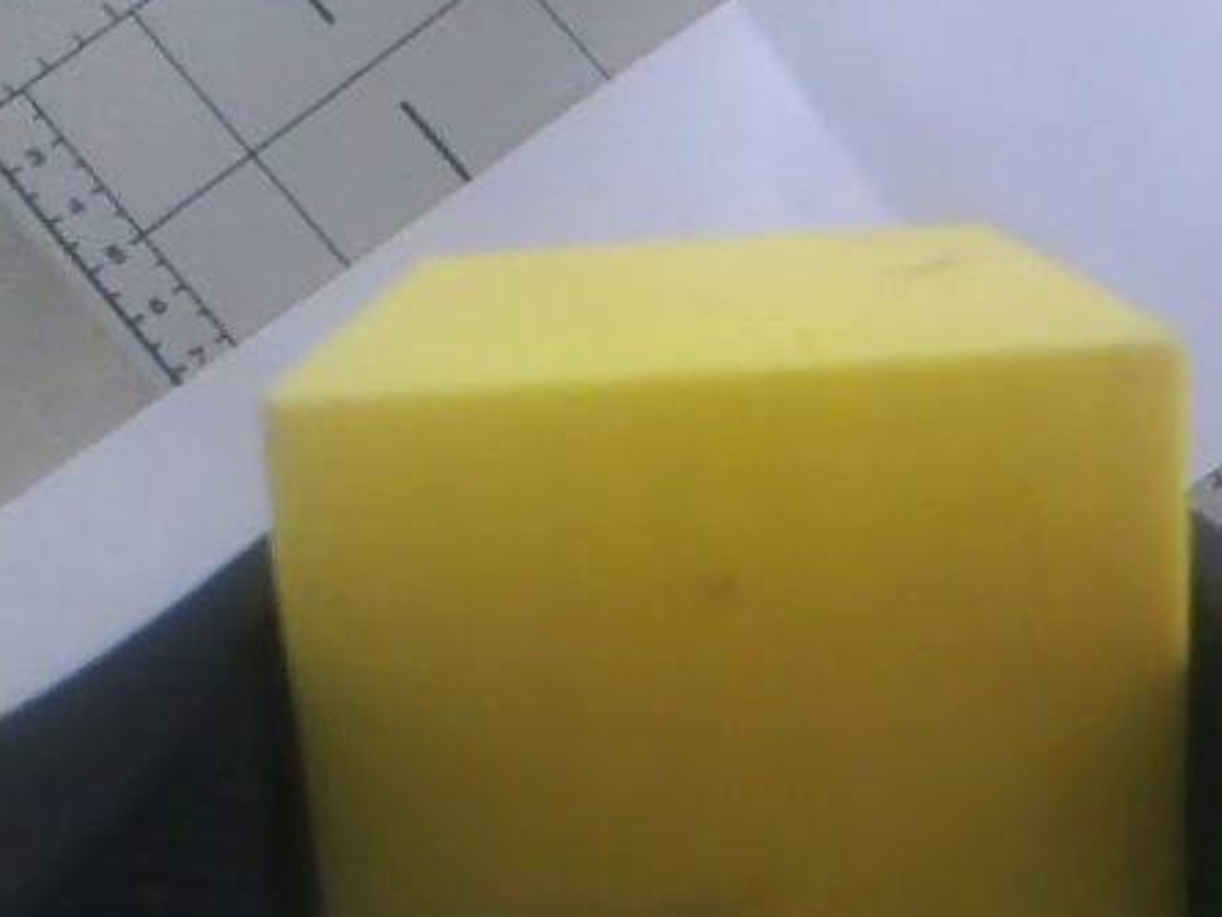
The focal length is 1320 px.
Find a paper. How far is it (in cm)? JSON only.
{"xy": [1190, 23], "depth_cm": 22.4}
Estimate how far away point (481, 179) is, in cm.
21.2
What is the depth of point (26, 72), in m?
0.210
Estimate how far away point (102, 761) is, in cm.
8.0
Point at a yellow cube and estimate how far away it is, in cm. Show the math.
Location: (731, 580)
Opposite edges: (286, 636), (1184, 636)
Span in the image = 1184 − 286 = 898 px
Physical span ≈ 6.5 cm
Distance from the camera = focal length × physical span ÷ span in the image = 1320 × 6.5 ÷ 898 = 9.6 cm
